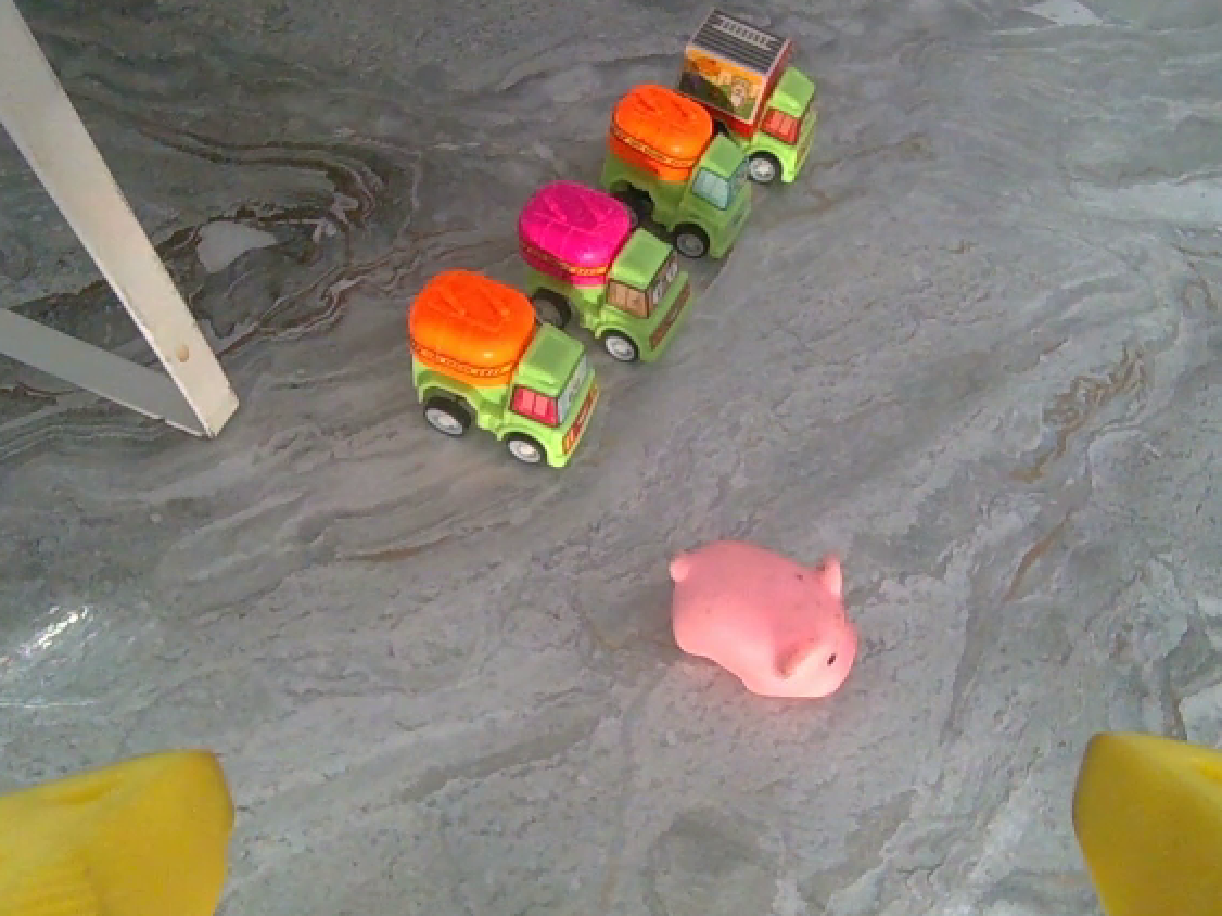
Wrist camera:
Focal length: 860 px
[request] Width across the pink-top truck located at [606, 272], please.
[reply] 32mm.
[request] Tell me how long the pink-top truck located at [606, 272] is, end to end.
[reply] 53mm.
